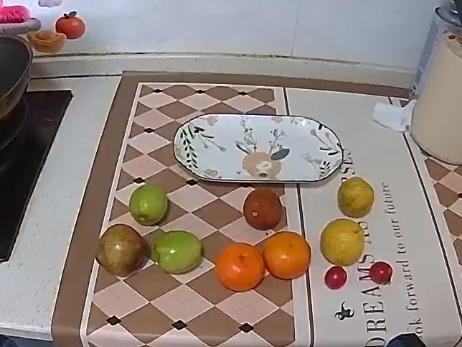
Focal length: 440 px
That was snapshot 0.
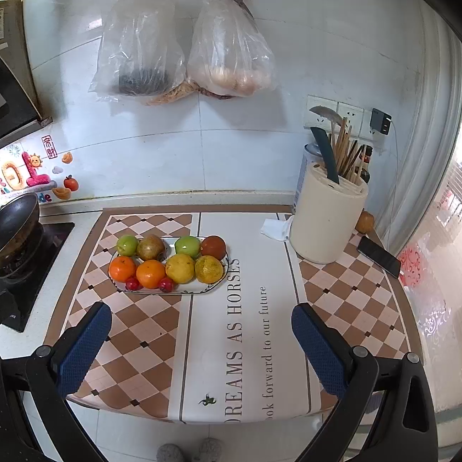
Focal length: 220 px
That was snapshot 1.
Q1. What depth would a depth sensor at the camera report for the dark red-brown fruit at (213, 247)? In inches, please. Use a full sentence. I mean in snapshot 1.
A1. The image puts the dark red-brown fruit at (213, 247) at a depth of 18.2 inches.

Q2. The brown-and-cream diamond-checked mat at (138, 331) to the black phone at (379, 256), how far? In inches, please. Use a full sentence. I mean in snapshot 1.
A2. The straight-line distance between the brown-and-cream diamond-checked mat at (138, 331) and the black phone at (379, 256) is 25.3 inches.

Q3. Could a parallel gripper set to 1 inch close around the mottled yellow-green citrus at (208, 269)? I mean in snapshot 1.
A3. no

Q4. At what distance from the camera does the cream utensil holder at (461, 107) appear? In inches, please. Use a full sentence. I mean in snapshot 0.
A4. The cream utensil holder at (461, 107) lies at roughly 25.2 inches from the camera.

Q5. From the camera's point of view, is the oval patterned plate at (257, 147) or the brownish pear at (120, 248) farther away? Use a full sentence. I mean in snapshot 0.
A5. Of the brownish pear at (120, 248) and the oval patterned plate at (257, 147), the more remote from the camera is the oval patterned plate.

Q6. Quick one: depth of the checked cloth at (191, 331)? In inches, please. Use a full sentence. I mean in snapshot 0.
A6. The checked cloth at (191, 331) is at a depth of 21.1 inches.

